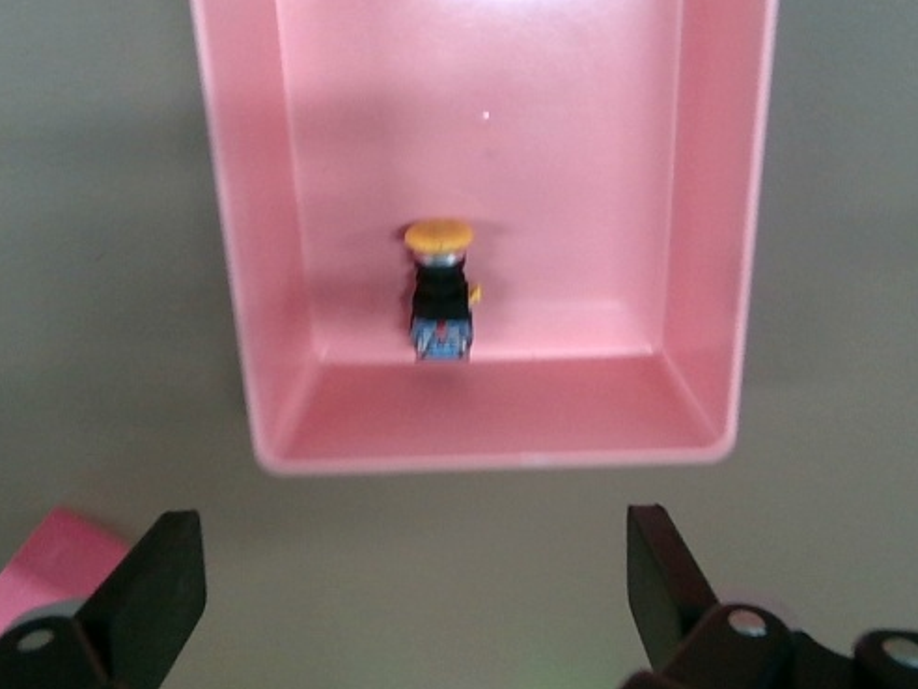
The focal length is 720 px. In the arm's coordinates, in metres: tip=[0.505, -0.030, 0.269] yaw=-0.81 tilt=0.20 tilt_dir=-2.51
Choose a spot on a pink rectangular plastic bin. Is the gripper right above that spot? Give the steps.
Pink rectangular plastic bin: at (489, 15)
Where the gripper would land: (451, 217)
Gap right in the picture ~ 0.023 m
Gap up in the picture ~ 0.111 m
Picture right, in the arm's axes = (cos(yaw), sin(yaw)) = (cos(-0.81), sin(-0.81)) = (0.689, -0.724)
Picture up, in the arm's axes = (-sin(yaw), cos(yaw)) = (0.724, 0.689)
Move = gap right * picture right + gap up * picture up = 0.023 * (0.689, -0.724) + 0.111 * (0.724, 0.689) = (0.096, 0.060) m
Goal = tip + move = (0.505, -0.030) + (0.096, 0.060) = (0.601, 0.030) m
Length of the move = sqrt(0.096**2 + 0.060**2) = 0.113 m
Lined up (within 0.02 m)? 0.113 >= 0.02, so no
